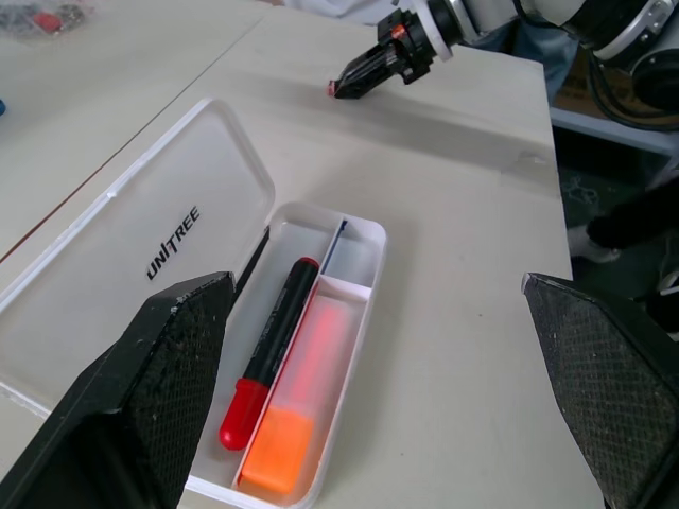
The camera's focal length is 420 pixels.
What depth would a depth sensor at the camera report for the surface at (69, 303)?
0.18 metres

What depth does the camera see the surface at (425, 450) at?
0.23 metres

Guess how far the surface at (187, 237) is from the lens.
0.24 metres

How far back from the lens is the surface at (658, 19)?
0.32 metres

How distant is the surface at (243, 344) from the surface at (606, 15)?
0.37 metres

I'd like the distance from the camera to the surface at (606, 15).
0.33 metres

what depth is the surface at (241, 214) at
0.28 metres

